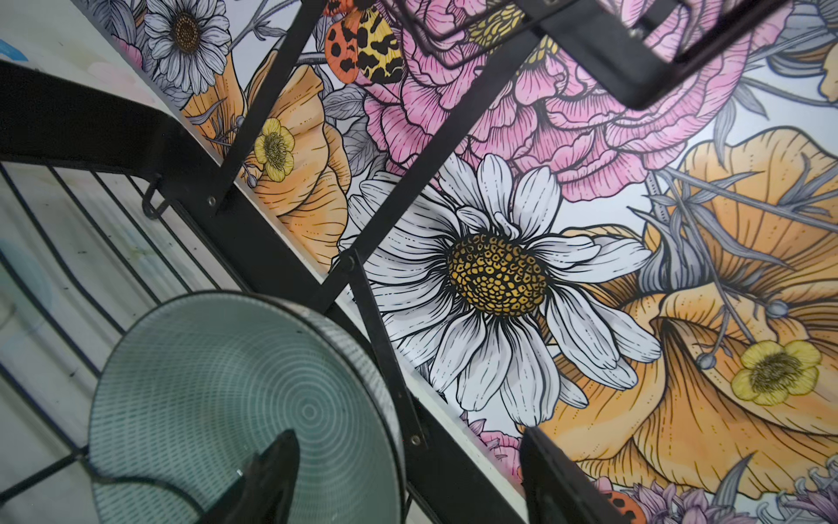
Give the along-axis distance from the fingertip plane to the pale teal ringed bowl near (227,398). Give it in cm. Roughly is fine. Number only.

2

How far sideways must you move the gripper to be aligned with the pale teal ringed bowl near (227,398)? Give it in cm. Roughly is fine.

left 7

